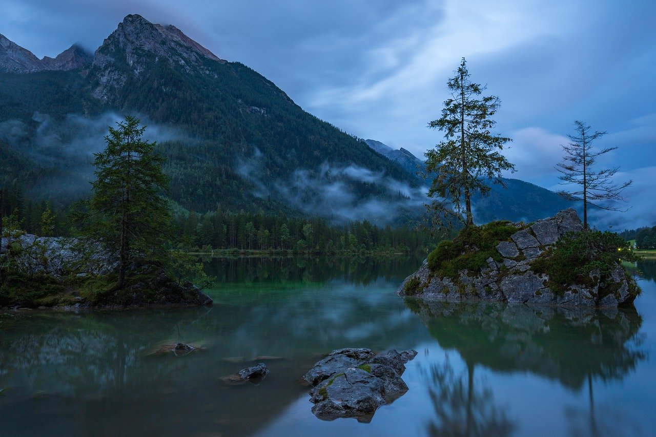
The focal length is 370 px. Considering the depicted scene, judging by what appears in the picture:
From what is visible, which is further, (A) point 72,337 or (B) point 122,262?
(B) point 122,262

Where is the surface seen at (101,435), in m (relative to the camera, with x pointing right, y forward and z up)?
(-4.95, 8.16, -4.73)

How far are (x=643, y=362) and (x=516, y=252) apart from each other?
17.0 m

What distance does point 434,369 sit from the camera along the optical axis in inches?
524

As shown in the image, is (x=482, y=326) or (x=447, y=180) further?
(x=447, y=180)

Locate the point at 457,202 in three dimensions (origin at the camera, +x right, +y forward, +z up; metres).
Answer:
(12.67, 36.62, 1.61)

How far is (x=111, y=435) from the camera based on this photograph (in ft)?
26.8

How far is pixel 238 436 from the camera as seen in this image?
321 inches

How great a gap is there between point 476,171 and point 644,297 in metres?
18.0

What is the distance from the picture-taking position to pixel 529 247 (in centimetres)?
2997

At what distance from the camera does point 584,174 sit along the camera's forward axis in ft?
107

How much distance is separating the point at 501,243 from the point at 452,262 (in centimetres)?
431

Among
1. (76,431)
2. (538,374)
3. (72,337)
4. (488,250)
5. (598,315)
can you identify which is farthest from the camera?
(488,250)

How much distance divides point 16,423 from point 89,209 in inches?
774

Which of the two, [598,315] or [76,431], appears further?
[598,315]

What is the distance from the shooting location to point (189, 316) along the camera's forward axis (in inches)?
904

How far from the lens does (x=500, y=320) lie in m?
21.7

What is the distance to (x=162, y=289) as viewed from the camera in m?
26.6

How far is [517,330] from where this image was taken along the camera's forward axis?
19219 millimetres

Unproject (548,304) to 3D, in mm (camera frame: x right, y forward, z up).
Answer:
(15964, 27062, -6230)

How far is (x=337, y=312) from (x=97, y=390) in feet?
52.5

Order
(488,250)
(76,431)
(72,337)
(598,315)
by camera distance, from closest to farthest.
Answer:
(76,431) < (72,337) < (598,315) < (488,250)

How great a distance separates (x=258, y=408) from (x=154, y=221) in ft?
64.2
